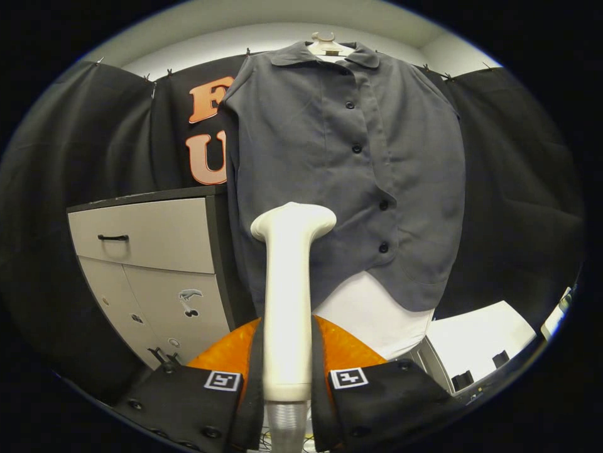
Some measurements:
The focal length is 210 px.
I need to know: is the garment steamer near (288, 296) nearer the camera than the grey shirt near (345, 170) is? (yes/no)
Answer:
Yes
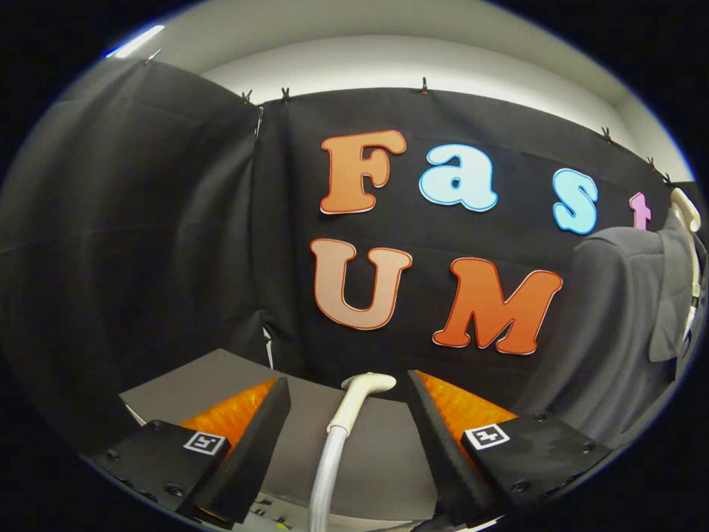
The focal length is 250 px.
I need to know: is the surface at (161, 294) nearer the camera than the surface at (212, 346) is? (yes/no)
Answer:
Yes
